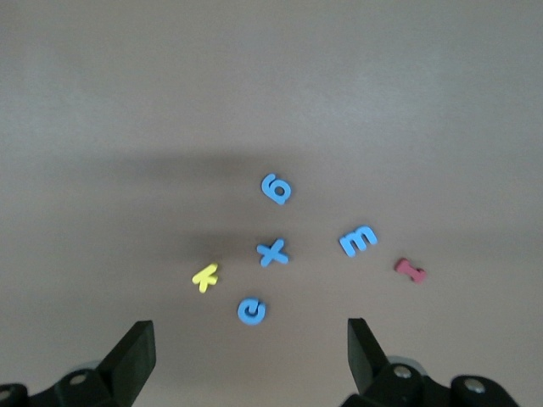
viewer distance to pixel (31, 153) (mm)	370
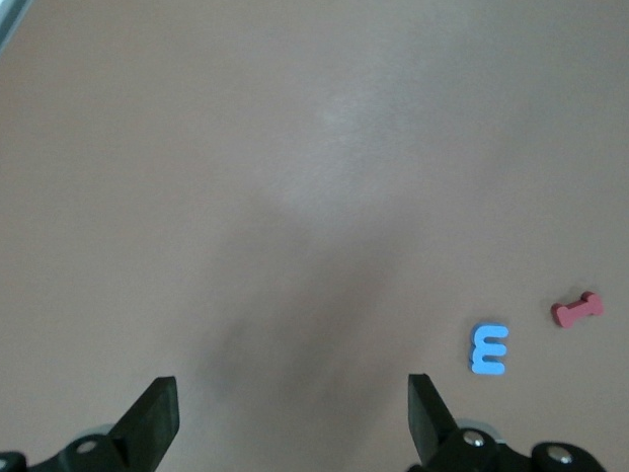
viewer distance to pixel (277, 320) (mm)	293
